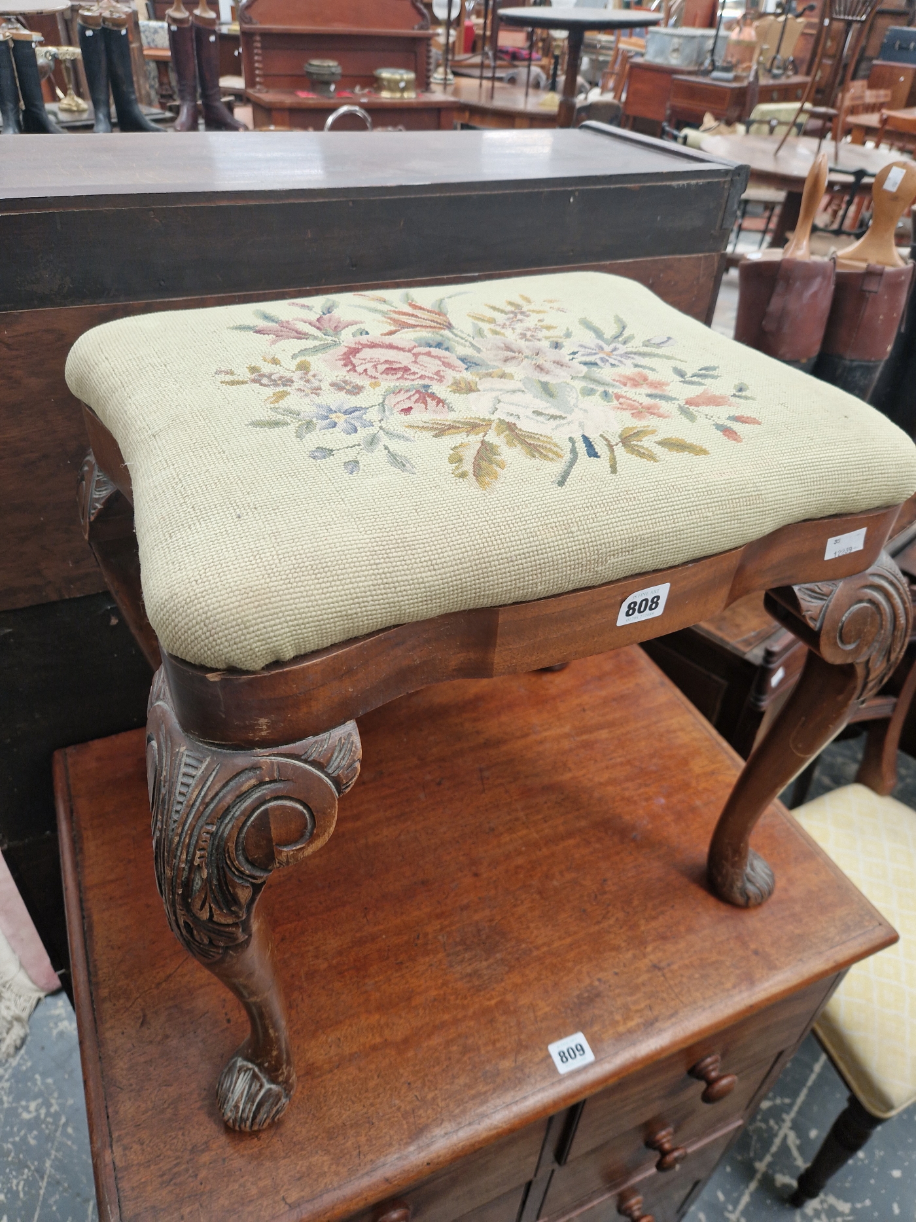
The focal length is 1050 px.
The distance between the lens and the wooden table leg at [235, 868] is 80 cm.
